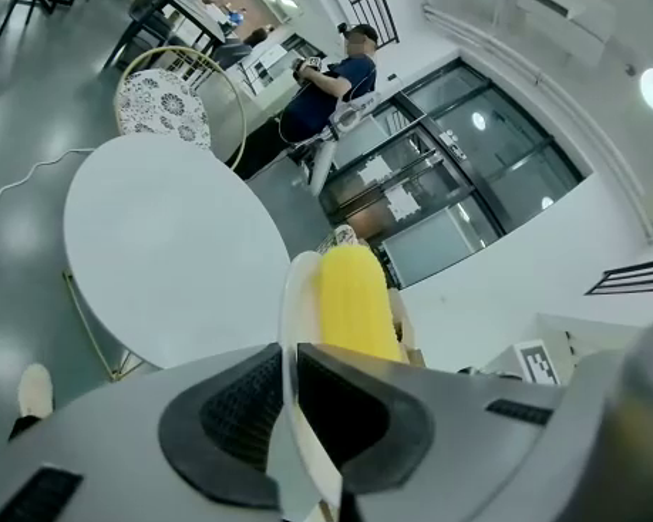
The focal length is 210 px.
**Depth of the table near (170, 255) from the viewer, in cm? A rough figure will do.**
26

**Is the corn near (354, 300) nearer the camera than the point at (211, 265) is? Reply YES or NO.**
YES.

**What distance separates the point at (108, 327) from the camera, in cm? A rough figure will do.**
15

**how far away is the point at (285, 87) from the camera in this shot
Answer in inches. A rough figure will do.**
157

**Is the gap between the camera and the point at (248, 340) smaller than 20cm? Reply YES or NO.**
NO.

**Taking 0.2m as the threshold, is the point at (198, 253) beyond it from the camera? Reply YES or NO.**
YES.

